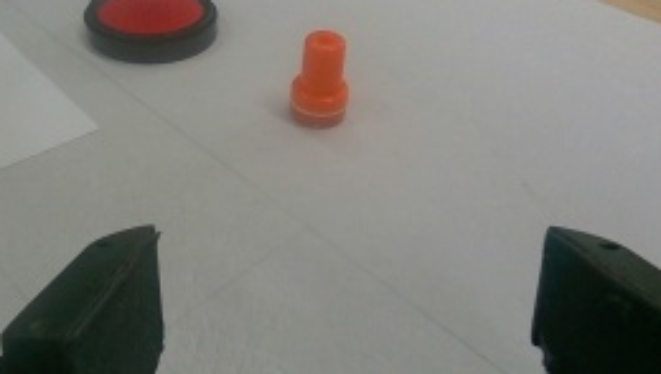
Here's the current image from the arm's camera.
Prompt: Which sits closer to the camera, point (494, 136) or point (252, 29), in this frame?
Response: point (494, 136)

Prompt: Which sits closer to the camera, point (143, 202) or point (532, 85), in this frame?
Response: point (143, 202)

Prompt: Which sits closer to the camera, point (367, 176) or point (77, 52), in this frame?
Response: point (367, 176)

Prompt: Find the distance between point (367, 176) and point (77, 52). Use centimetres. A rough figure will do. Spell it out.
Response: seventeen centimetres

